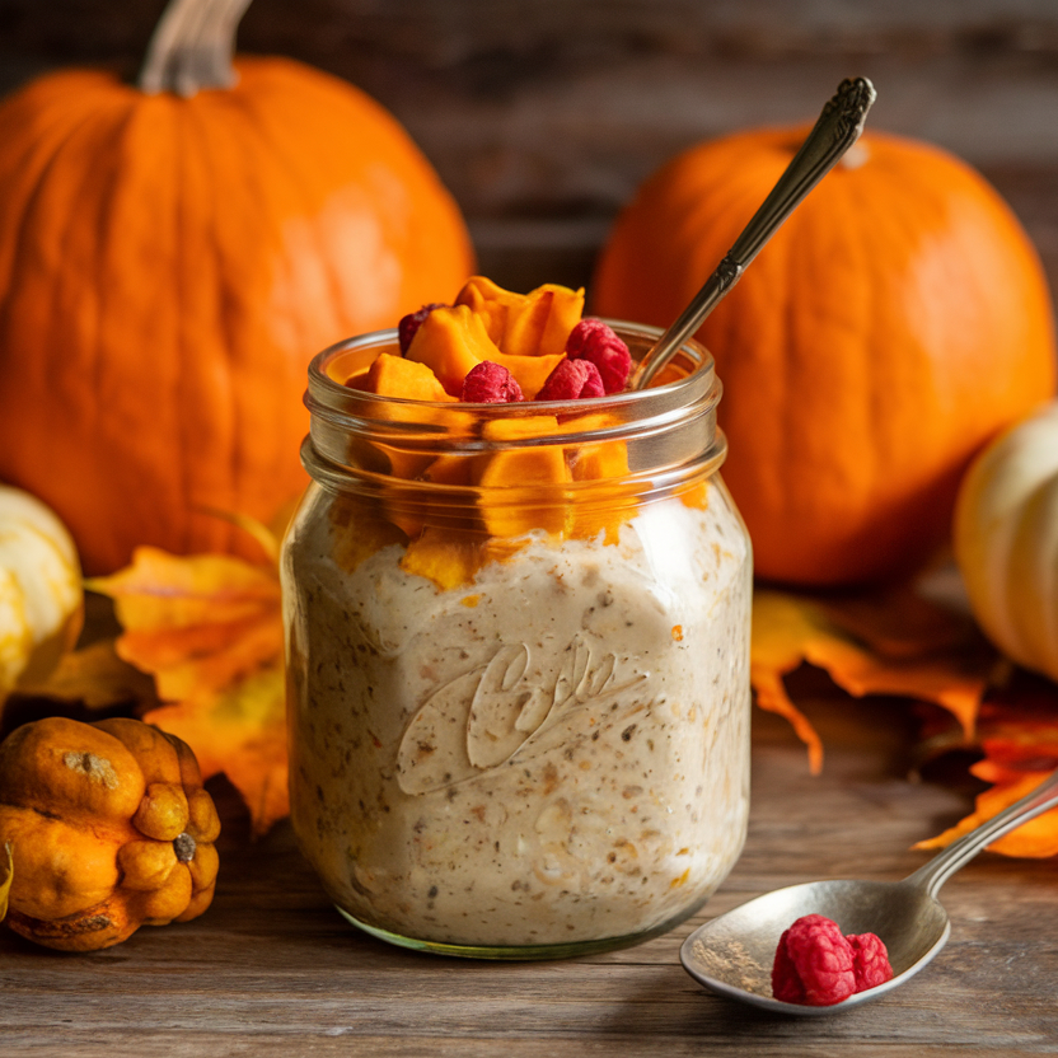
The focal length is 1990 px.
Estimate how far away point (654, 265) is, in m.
0.533
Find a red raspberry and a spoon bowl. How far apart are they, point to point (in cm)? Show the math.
Red raspberry: pixel (813, 964), depth ~ 34.5 cm
Spoon bowl: pixel (838, 900), depth ~ 38.3 cm
Offset in the image plane ~ 1.1 cm
Depth offset = 38.3 - 34.5 = 3.8 cm
Straight-line distance = sqrt(offset in the image plane**2 + depth offset**2) = sqrt(1.1**2 + 3.8**2) = 4.0 cm
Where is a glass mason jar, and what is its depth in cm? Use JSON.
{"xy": [515, 659], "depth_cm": 35.2}
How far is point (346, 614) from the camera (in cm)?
36.0
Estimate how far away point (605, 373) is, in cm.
36.9
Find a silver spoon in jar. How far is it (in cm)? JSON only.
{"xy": [768, 215], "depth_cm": 35.8}
